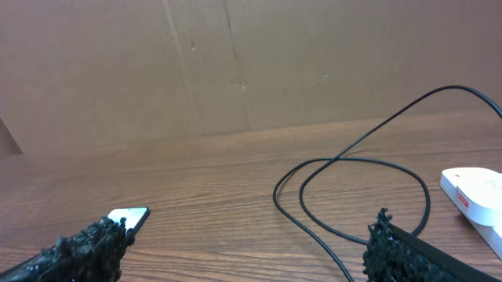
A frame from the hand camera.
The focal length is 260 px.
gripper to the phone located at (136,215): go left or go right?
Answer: left
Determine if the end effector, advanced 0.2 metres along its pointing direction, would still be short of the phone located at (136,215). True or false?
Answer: True.
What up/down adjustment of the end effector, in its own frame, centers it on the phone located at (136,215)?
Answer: 0.217 metres down.
